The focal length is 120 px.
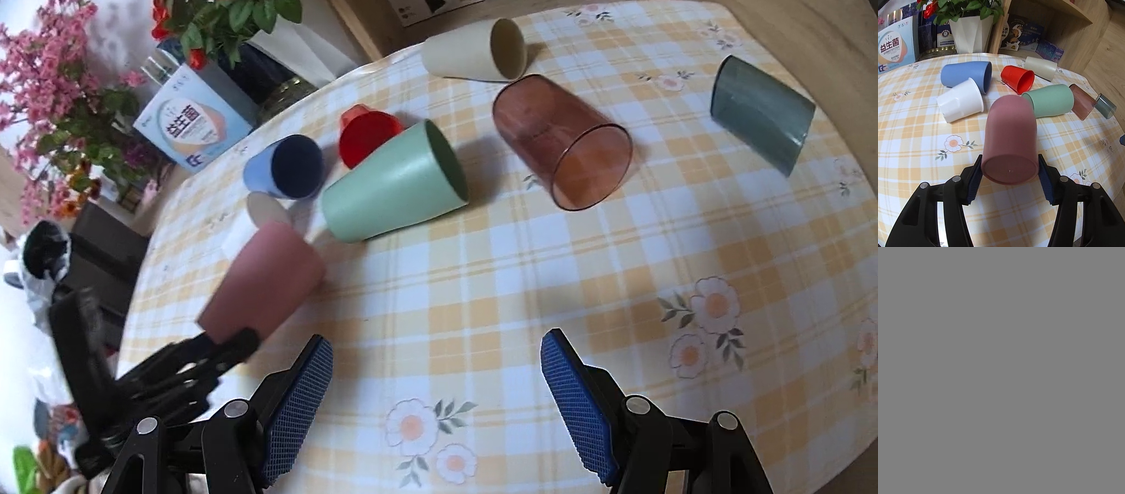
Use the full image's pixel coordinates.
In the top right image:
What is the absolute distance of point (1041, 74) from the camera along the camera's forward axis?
347 mm

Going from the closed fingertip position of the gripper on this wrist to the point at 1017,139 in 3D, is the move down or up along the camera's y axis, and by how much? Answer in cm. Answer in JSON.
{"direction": "up", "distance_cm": 2.4}

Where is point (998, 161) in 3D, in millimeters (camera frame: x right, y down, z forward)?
(-3, 29, 87)

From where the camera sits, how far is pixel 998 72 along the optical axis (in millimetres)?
325

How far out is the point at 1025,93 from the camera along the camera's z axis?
209mm

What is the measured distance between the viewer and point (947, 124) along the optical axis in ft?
0.62

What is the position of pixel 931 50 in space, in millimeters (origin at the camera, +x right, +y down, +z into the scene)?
(-375, -385, 444)

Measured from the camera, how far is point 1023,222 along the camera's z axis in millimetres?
116

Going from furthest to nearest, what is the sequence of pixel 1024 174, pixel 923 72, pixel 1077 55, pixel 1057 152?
pixel 1077 55
pixel 923 72
pixel 1057 152
pixel 1024 174

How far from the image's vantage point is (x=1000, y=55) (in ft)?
1.29

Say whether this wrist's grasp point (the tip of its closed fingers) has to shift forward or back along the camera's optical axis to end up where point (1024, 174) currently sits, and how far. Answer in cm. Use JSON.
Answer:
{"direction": "back", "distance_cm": 3.4}

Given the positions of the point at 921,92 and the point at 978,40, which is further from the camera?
the point at 978,40

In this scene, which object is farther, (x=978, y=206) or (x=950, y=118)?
(x=950, y=118)

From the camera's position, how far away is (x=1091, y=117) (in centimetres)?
29.9

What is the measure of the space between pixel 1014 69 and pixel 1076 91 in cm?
17.4

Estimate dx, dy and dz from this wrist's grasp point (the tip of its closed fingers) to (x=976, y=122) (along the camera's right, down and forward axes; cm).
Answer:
(-5.4, -4.0, 7.5)

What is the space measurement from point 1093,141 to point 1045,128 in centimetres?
15.6

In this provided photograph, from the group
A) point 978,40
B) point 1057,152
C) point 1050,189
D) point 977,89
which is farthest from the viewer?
point 978,40

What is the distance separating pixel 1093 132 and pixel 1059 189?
28.9 cm

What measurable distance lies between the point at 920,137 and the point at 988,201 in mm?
147

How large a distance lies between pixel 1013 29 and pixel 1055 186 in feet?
2.18

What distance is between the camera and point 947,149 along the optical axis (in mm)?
163

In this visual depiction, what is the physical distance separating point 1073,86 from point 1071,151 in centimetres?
17.9

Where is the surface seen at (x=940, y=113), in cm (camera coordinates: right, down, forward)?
(-11.6, -1.9, 20.1)

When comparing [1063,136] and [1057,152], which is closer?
[1057,152]

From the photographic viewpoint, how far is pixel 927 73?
0.27 meters

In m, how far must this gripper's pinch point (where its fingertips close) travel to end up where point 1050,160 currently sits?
0.10
